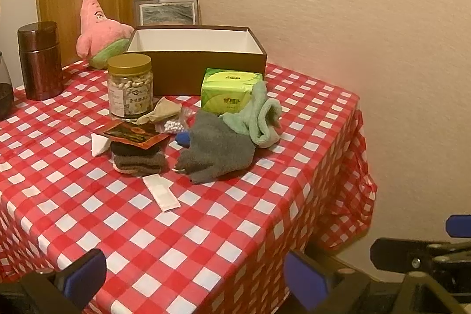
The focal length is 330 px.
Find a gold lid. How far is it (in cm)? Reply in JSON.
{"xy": [130, 64], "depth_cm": 63.2}
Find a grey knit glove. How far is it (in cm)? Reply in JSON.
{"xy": [215, 151], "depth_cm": 57.3}
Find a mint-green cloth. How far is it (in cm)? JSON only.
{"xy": [259, 119], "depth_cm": 58.3}
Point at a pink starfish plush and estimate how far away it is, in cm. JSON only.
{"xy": [99, 31], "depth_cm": 86.1}
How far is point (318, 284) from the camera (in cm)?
10.1
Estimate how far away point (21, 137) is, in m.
0.649
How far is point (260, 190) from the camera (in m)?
0.545
